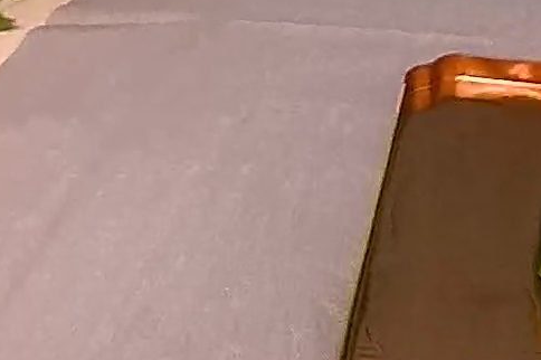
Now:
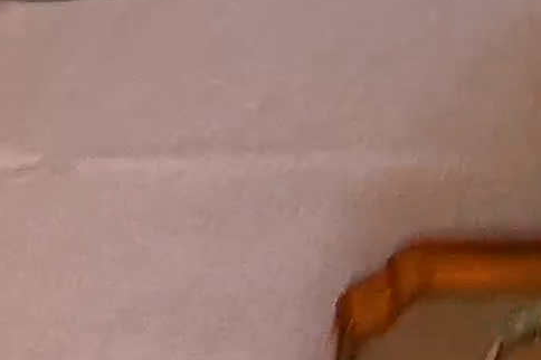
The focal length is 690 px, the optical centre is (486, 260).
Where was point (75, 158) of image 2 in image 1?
[229, 20]
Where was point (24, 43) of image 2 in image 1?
out of view
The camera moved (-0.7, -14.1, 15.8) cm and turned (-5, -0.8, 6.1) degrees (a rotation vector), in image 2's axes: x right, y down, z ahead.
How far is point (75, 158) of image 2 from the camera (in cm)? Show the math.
In image 1: (229, 20)
Lens distortion: too large to triangulate
Depth by eye ≈ 27.3 cm
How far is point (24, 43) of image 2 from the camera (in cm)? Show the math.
In image 1: out of view, so can't triangulate
Depth by eye ≈ 34.2 cm
